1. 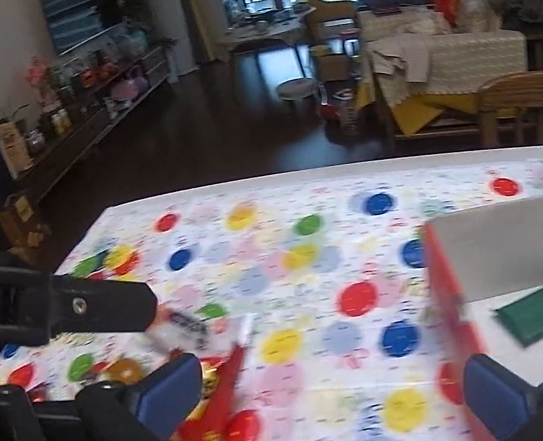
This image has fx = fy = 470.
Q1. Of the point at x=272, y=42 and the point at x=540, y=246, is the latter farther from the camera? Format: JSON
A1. {"result": false}

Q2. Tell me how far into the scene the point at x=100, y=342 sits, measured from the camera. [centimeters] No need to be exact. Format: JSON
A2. {"result_cm": 52}

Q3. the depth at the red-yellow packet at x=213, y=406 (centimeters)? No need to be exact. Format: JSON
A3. {"result_cm": 36}

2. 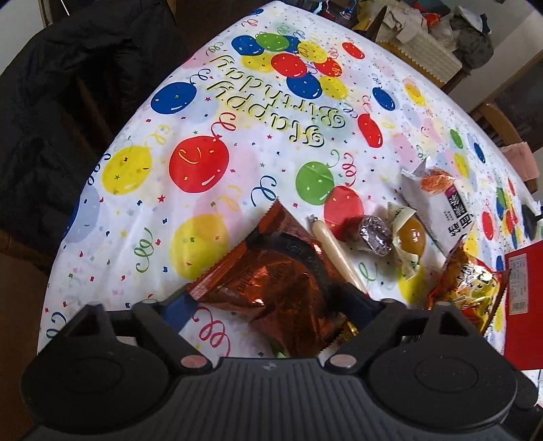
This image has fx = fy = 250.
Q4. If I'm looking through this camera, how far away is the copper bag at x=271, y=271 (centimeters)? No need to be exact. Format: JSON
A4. {"result_cm": 13}

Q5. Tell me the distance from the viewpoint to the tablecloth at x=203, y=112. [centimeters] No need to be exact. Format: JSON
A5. {"result_cm": 20}

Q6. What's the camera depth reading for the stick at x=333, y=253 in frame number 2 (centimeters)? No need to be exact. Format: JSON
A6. {"result_cm": 19}

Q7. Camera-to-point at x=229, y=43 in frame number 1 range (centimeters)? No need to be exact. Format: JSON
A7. {"result_cm": 347}

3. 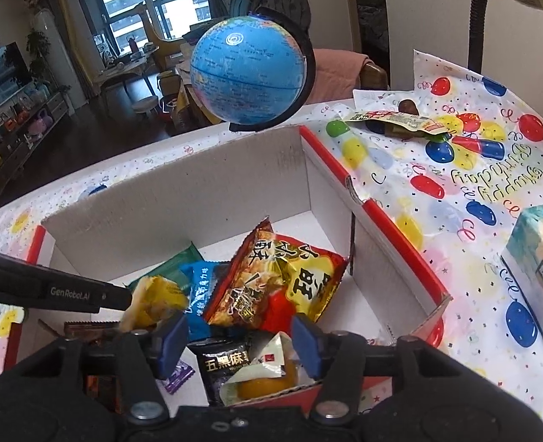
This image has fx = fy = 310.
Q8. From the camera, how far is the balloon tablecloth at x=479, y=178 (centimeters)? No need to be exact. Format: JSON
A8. {"result_cm": 34}

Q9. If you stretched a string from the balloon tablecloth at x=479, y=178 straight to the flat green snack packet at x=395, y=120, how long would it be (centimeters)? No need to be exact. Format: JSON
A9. {"result_cm": 15}

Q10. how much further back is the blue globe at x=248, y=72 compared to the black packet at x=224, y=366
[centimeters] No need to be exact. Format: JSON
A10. {"result_cm": 9}

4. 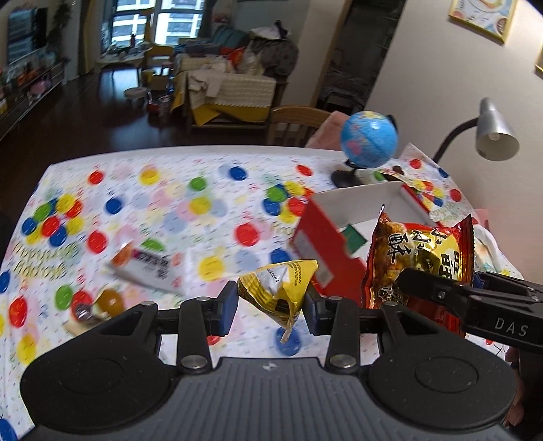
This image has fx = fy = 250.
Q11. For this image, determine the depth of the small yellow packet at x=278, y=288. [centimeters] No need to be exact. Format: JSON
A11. {"result_cm": 13}

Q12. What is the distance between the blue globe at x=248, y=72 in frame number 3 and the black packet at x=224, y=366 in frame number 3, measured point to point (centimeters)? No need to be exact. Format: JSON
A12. {"result_cm": 27}

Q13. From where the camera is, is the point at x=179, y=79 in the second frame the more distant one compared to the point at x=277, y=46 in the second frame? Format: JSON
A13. {"result": false}

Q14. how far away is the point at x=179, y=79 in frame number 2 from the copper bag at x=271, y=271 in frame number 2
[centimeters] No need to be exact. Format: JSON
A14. {"result_cm": 20}

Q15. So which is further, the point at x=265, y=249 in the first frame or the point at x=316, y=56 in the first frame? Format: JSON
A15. {"result": "point at x=316, y=56 in the first frame"}

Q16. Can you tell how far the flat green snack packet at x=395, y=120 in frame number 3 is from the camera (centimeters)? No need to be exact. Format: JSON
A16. {"result_cm": 42}

